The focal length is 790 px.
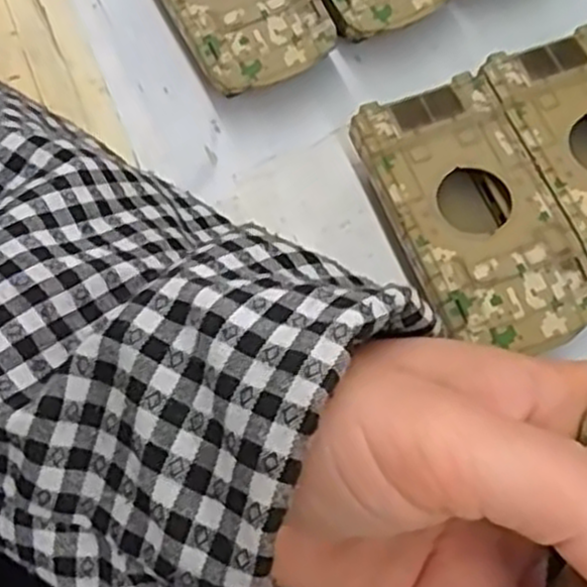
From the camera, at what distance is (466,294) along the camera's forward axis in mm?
250

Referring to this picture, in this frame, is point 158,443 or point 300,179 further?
point 300,179

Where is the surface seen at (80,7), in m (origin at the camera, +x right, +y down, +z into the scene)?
(-0.087, -0.117, 0.317)

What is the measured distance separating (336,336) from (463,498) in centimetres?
3.8

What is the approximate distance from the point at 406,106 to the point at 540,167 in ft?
0.162

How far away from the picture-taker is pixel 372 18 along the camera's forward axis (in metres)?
0.294

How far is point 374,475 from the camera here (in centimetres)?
15.1

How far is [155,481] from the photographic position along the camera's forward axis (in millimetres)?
158

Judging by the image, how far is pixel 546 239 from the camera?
10.14 inches

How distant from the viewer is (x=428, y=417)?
0.151 meters

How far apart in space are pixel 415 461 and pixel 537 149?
0.158m

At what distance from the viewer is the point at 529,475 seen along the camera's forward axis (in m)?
0.144

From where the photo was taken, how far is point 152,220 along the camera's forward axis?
0.742ft

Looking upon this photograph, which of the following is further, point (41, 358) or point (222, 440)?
point (41, 358)

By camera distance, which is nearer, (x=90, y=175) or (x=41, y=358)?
(x=41, y=358)

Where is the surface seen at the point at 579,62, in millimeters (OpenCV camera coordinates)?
(101, -82, 284)

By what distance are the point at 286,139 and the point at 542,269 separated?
0.105 meters

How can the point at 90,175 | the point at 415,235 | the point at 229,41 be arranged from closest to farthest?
the point at 90,175
the point at 415,235
the point at 229,41

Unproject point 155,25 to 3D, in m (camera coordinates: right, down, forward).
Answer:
(-0.056, -0.109, 0.318)

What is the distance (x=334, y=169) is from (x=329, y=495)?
161 mm

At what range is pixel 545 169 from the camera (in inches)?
10.54

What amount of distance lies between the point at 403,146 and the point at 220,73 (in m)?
0.071

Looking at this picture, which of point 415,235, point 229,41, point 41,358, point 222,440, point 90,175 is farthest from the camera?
point 229,41
